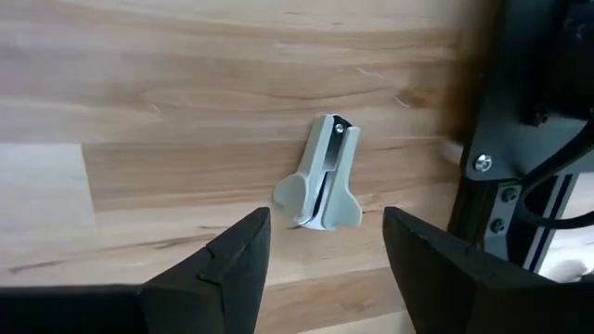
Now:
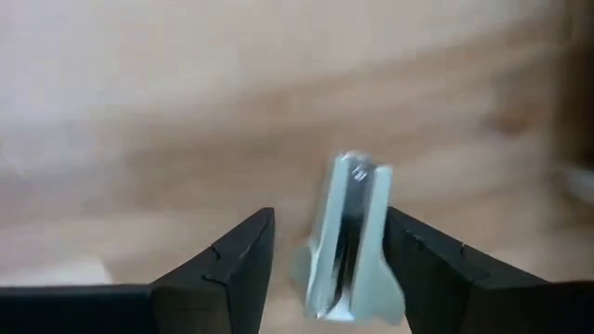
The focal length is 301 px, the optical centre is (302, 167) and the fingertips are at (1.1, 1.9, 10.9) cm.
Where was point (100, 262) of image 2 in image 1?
[79, 144]
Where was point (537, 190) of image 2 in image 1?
[425, 150]
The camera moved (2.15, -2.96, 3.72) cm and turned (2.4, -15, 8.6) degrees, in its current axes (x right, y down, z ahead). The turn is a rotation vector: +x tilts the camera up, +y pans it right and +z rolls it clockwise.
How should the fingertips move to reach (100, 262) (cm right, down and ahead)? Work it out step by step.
Match in image 1: (79, 144)
Lens distortion: small
Without the rotation = (79, 144) rotated by (-2.4, 15, -8.6) degrees = (183, 183)
Parallax in x = 183 − 100 = 83 px
Pixels from centre = 183 − 302 = -119 px
Depth = (focal length × move right − pixels from centre × move ahead) / parallax = (301 × 2.15 − (-119) × 3.72) / 83 = (647.15 − (-442.68)) / 83 = 1089.83 / 83 = 13.1 cm
Right of the camera = (x − centre x) × depth / focal length = (100 − 302) × 13.1 / 301 = -8.8 cm
Down from the camera = (y − centre y) × depth / focal length = (262 − 167) × 13.1 / 301 = 4.1 cm
Offset = (right, down, depth) − fingertips = (-8.8, 4.1, 13.1) − (1.1, 1.9, 10.9) = (-9.9, 2.2, 2.2) cm
Between the fingers? no
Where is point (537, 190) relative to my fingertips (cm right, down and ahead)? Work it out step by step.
Match in image 1: (425, 150)
Lens distortion: small
Without the rotation = (425, 150) rotated by (-2.4, 15, -8.6) degrees = (526, 133)
Parallax in y = 133 − 190 = -57 px
Pixels from centre = 133 − 167 = -34 px
Depth = (focal length × move down − pixels from centre × move ahead) / parallax = (301 × (-2.96) − (-34) × 3.72) / (-57) = (-890.96 − (-126.48)) / (-57) = -764.48 / (-57) = 13.4 cm
Right of the camera = (x − centre x) × depth / focal length = (537 − 302) × 13.4 / 301 = 10.5 cm
Down from the camera = (y − centre y) × depth / focal length = (190 − 167) × 13.4 / 301 = 1.0 cm
Offset = (right, down, depth) − fingertips = (10.5, 1.0, 13.4) − (1.1, 1.9, 10.9) = (9.4, -0.9, 2.5) cm
Between the fingers? no
